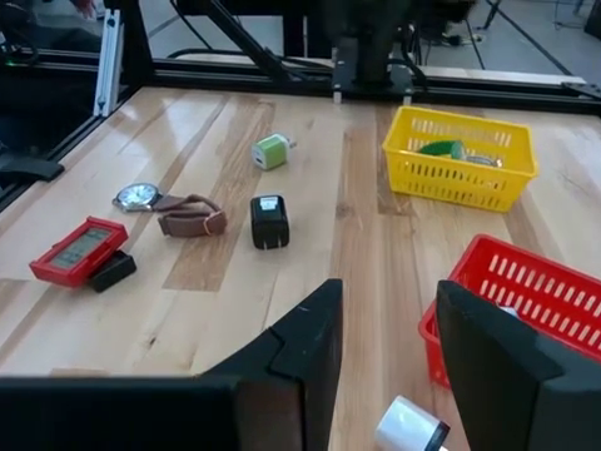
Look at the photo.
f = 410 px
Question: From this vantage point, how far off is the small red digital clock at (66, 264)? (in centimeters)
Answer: 30.6

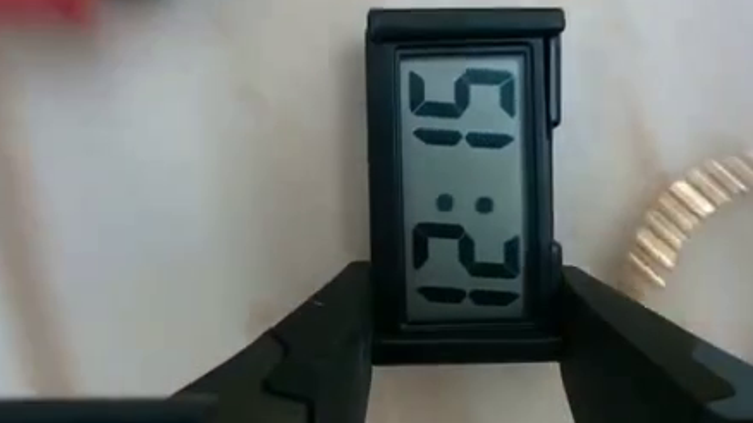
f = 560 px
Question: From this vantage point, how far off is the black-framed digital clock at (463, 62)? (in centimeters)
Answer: 9.6

